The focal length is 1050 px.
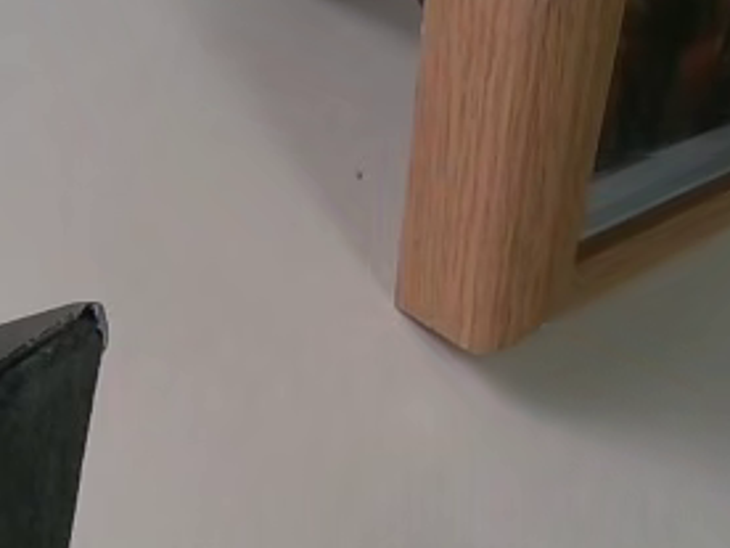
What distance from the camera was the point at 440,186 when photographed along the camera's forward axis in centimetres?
17.4

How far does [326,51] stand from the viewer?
0.773ft

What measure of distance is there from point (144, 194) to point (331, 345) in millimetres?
46

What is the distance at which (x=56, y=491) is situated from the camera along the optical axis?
90 mm

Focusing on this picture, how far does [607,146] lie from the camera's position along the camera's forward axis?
18.0 cm

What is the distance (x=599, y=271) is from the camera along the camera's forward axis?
0.189 meters

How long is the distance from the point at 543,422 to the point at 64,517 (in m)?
0.110

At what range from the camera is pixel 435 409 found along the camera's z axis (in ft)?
0.595

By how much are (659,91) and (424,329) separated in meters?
0.059

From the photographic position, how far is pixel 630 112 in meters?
0.178

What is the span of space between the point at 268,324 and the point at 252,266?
0.013 metres

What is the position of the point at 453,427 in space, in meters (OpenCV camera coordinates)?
(0.015, 0.027, 0.180)

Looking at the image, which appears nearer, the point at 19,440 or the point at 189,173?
the point at 19,440

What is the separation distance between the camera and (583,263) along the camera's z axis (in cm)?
18.5

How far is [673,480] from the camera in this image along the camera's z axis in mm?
183

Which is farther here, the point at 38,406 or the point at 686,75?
the point at 686,75

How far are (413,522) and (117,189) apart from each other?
0.271 ft

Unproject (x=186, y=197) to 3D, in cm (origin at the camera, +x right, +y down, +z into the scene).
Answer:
(-3.4, -1.4, 19.8)

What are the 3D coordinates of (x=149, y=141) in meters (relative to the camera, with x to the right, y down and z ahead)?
(-0.042, -0.026, 0.205)

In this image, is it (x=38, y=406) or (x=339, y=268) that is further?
(x=339, y=268)

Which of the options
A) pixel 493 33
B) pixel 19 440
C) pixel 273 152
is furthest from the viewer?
pixel 273 152

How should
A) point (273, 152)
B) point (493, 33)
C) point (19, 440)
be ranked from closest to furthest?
point (19, 440) < point (493, 33) < point (273, 152)
